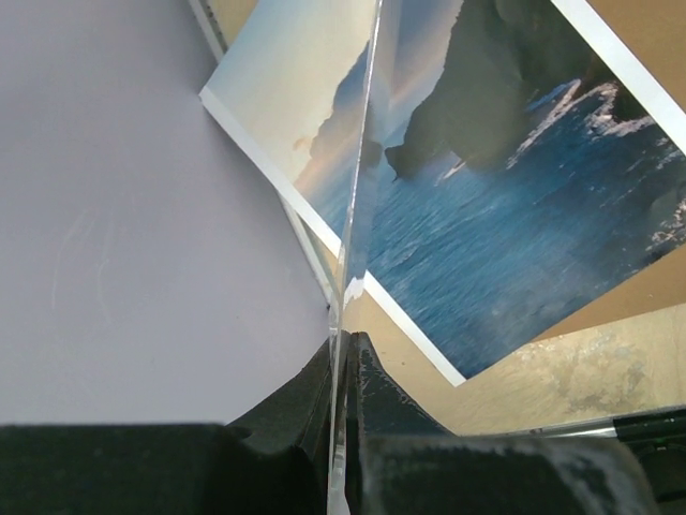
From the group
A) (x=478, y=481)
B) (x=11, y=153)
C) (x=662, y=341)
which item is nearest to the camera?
(x=478, y=481)

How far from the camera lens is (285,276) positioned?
50.6 cm

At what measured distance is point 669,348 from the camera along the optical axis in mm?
375

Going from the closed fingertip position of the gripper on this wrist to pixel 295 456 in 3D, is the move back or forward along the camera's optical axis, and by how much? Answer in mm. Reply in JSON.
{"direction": "back", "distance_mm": 103}

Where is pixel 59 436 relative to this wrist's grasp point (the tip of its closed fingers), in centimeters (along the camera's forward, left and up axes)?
(-11.4, 2.3, 1.4)

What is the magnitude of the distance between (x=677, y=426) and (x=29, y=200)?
54.1cm

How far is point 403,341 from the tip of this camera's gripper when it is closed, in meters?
0.335

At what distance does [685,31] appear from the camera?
12.12 inches

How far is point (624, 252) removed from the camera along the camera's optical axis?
1.194ft

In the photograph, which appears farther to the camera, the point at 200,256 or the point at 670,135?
the point at 200,256

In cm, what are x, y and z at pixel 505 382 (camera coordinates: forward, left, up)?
(44.3, -16.0, -12.3)

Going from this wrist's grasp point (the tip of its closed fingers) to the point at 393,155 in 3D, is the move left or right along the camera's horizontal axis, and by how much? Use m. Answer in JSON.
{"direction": "right", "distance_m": 0.044}

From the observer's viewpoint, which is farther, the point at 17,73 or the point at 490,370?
the point at 490,370

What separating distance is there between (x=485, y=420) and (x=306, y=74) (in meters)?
0.382

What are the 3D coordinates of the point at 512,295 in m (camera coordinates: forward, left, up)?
(0.413, -0.156, -0.035)

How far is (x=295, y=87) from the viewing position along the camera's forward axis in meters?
0.432

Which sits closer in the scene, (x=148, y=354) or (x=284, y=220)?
(x=148, y=354)

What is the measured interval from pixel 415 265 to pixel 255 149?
19.7cm

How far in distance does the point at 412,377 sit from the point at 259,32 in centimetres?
36.8

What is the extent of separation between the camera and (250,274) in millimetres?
462

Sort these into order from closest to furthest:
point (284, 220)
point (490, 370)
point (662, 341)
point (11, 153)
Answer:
point (11, 153) → point (662, 341) → point (490, 370) → point (284, 220)

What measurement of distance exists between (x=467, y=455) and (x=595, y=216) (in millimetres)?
391

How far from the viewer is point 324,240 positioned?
471 millimetres

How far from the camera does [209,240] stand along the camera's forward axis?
1.415 ft

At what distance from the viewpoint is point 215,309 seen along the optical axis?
414mm

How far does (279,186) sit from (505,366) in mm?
286

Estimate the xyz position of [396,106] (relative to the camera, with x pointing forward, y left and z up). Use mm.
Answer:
(402, -47, 132)
